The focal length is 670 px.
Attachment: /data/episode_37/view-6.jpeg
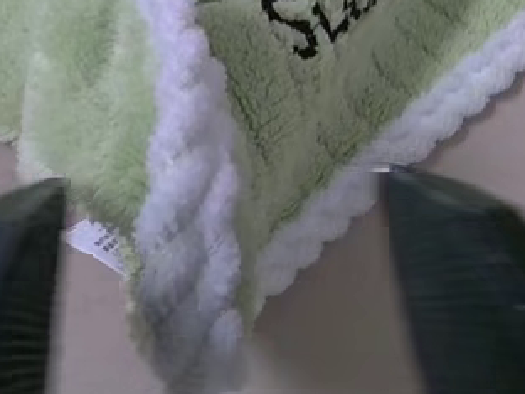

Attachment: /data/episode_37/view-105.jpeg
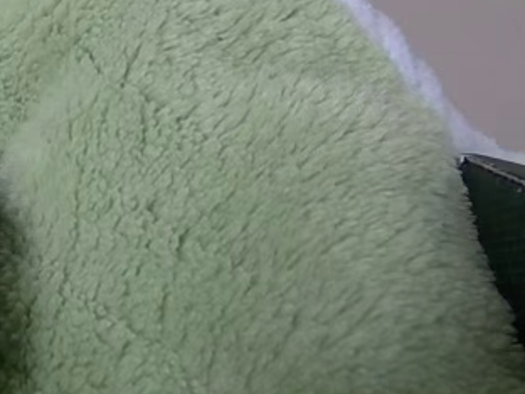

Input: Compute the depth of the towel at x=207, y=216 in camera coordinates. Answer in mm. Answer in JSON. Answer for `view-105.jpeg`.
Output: {"value_mm": 84}
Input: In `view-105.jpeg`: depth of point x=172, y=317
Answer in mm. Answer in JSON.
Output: {"value_mm": 78}
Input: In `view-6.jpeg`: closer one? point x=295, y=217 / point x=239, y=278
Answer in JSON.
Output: {"value": "point x=239, y=278"}
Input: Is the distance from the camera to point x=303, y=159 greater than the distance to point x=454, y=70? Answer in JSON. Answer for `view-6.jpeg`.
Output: {"value": false}
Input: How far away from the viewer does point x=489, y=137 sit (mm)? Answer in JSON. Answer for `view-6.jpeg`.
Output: {"value_mm": 158}
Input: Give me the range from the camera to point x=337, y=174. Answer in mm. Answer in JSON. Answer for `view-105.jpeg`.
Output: {"value_mm": 89}
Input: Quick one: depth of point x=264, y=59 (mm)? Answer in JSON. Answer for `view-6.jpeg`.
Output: {"value_mm": 123}
